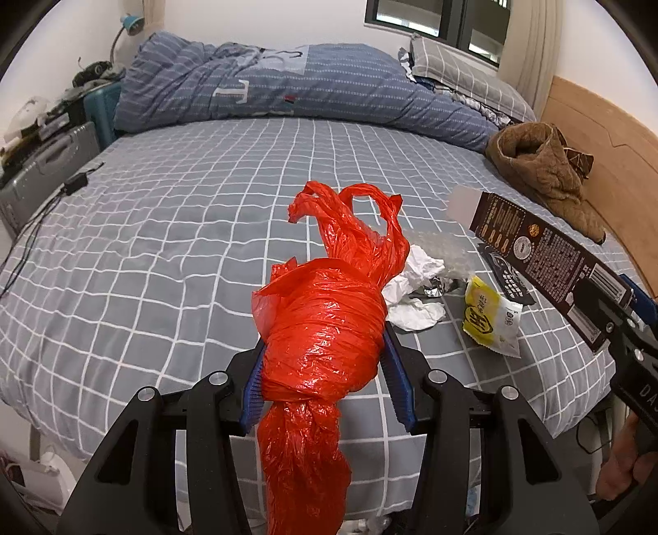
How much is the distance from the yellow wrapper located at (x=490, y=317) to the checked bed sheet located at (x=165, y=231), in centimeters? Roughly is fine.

42cm

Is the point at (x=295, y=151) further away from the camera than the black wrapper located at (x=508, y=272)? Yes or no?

yes

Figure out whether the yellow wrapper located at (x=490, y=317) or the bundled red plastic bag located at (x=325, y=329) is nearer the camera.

the bundled red plastic bag

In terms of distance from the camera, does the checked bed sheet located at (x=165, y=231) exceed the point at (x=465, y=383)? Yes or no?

yes

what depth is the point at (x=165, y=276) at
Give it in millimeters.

240mm

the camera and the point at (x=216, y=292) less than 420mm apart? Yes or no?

yes

